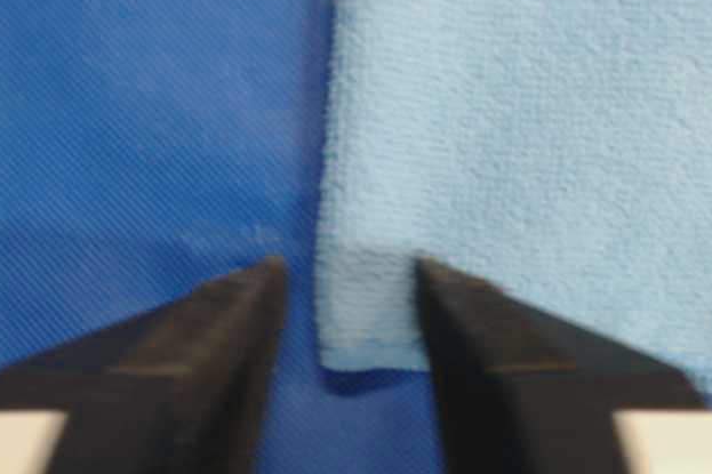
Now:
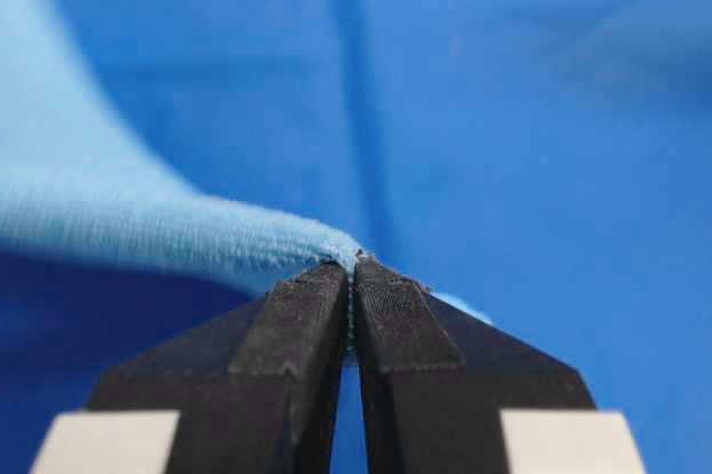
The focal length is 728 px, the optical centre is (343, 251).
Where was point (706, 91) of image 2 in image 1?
out of view
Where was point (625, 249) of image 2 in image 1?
out of view
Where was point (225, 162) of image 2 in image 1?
out of view
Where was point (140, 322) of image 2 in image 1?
out of view
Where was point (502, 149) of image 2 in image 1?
out of view
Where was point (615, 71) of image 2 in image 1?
out of view
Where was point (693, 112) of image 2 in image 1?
out of view
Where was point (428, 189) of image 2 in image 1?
out of view
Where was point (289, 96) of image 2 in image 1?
out of view
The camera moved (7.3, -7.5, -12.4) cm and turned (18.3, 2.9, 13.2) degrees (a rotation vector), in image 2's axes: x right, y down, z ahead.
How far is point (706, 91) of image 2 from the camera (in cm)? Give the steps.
Match in image 1: out of view, so can't triangulate
Depth ≈ 34.6 cm
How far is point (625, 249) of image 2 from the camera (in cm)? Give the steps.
Match in image 1: out of view, so can't triangulate
Depth ≈ 32.7 cm
